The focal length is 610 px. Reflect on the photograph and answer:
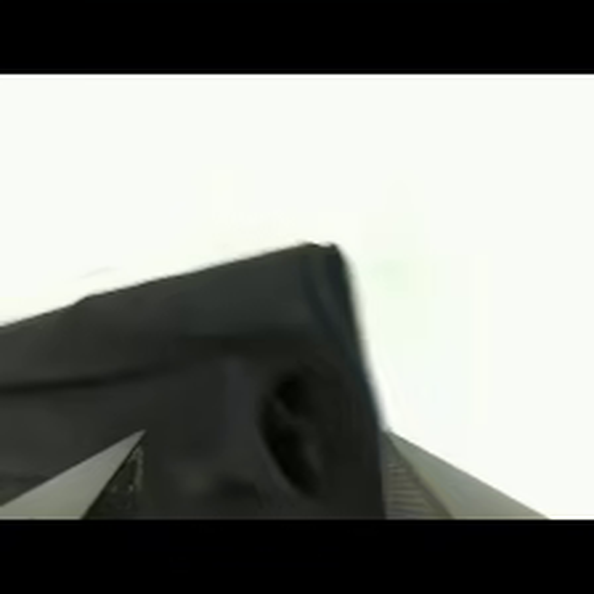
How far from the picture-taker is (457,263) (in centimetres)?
19.4

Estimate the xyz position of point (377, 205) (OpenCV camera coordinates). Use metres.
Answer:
(0.040, -0.042, 0.202)

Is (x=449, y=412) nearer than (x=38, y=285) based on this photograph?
Yes

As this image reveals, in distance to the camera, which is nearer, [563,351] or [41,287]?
[563,351]

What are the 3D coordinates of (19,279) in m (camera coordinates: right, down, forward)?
(-0.130, -0.027, 0.331)

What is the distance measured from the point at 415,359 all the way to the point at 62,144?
0.185 meters

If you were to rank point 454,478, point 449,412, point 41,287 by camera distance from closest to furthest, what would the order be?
1. point 454,478
2. point 449,412
3. point 41,287

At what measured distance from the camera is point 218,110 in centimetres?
22.5

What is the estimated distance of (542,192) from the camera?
173 mm

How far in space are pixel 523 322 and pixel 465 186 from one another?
4.5cm

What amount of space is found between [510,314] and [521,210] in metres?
0.032

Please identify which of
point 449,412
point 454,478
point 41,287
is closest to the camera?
point 454,478

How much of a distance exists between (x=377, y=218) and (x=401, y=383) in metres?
0.060

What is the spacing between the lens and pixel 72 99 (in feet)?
0.872

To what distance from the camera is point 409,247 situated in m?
0.200

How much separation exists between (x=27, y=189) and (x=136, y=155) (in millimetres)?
79

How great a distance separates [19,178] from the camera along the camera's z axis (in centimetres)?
30.3

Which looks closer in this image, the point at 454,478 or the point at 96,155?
the point at 454,478

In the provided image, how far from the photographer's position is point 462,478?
155 millimetres

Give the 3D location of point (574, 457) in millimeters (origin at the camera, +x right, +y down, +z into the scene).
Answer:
(100, 40, 192)

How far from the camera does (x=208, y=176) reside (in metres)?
0.237

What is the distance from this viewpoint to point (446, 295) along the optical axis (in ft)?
0.651

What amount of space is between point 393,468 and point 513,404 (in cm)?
5.0
